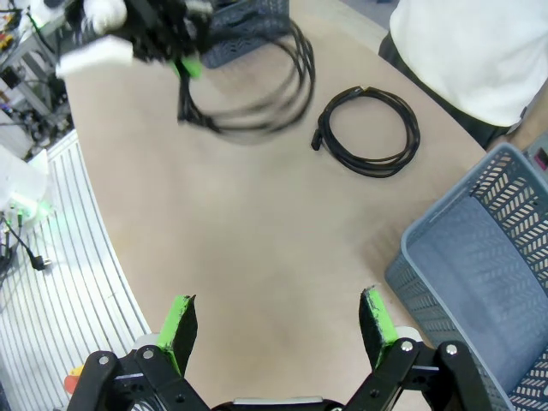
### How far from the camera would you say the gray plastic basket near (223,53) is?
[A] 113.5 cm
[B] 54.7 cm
[B] 54.7 cm

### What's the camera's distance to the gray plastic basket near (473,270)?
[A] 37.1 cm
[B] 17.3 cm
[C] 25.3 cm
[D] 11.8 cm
[A] 37.1 cm

